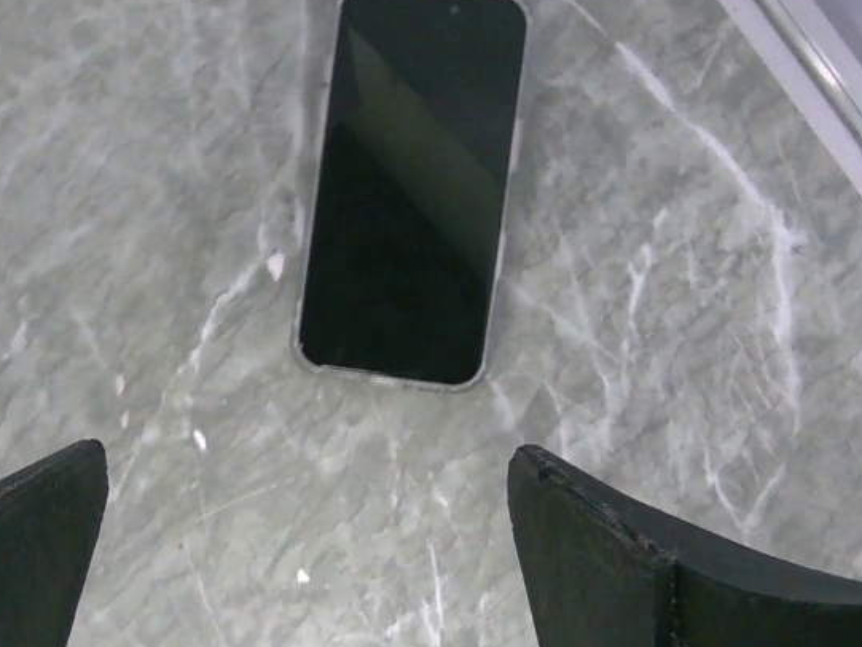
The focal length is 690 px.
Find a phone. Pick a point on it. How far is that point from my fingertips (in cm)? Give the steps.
Where the fingertips would meet: at (305, 456), depth ≈ 14.9 cm
Phone: at (426, 74), depth ≈ 25.7 cm
Forward = object depth - fingertip depth = 25.7 - 14.9 = 10.8 cm
Right of the fingertips ≈ 4.1 cm
Down from the fingertips ≈ -12.9 cm
Distance = √(forward² + right² + down²) = √(10.8² + 4.1² + (-12.9)²) = 17.3 cm
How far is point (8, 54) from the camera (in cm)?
27.7
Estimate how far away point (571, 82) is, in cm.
26.4
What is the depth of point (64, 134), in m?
0.28
